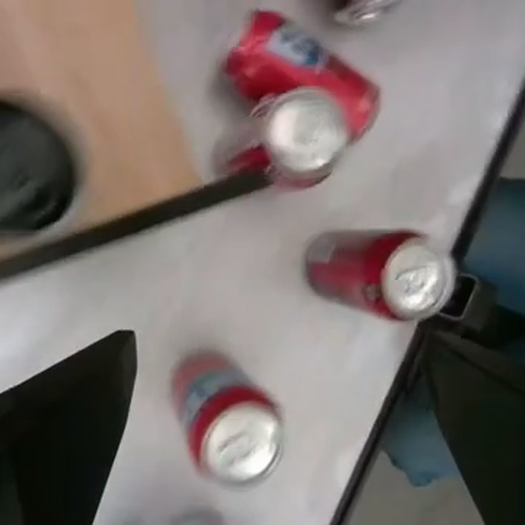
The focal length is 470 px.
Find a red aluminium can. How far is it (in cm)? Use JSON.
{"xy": [229, 414], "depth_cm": 28.2}
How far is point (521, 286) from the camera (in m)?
0.580
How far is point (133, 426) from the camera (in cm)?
39.5
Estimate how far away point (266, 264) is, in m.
0.416
